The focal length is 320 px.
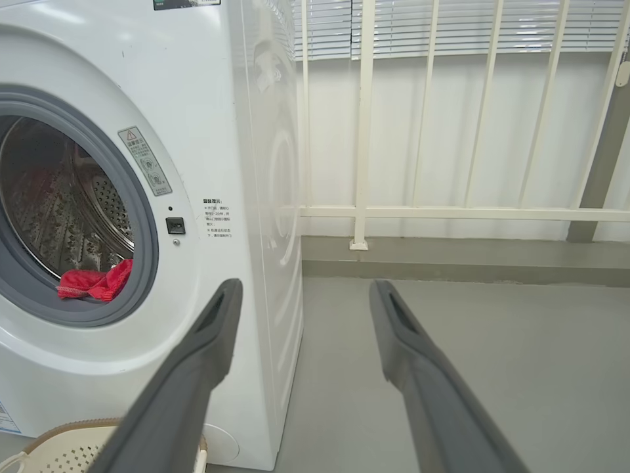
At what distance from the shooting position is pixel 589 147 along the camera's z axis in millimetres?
1152

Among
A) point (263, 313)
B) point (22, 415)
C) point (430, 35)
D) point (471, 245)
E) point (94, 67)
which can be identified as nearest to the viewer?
point (94, 67)

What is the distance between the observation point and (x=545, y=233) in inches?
51.80

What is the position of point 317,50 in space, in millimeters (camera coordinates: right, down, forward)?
(5, -630, 1075)

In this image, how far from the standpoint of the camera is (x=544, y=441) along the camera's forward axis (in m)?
0.597

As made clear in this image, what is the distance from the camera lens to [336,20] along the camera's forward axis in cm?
104.2

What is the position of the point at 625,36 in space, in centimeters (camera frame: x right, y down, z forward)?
(94.3, -60.8, 97.1)

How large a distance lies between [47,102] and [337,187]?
3.151 ft

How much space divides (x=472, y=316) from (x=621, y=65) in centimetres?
92.3

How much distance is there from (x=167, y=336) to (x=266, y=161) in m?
0.288

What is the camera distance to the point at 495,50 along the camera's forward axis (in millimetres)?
1047

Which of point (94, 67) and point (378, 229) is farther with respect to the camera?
point (378, 229)

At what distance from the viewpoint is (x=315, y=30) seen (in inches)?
41.45

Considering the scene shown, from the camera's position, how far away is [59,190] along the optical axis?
0.618 m

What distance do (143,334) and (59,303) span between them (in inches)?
6.33

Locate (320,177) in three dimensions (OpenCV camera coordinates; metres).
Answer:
(0.016, -0.221, 1.203)

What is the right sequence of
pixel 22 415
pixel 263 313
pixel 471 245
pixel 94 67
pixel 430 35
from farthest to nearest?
pixel 471 245, pixel 430 35, pixel 22 415, pixel 263 313, pixel 94 67

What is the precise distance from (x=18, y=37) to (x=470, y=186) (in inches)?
48.66

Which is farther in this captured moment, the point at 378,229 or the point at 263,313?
the point at 378,229

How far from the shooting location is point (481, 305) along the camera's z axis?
1.022 m

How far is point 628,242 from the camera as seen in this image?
1.280 metres

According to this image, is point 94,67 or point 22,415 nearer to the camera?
point 94,67

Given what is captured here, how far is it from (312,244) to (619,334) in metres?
0.932
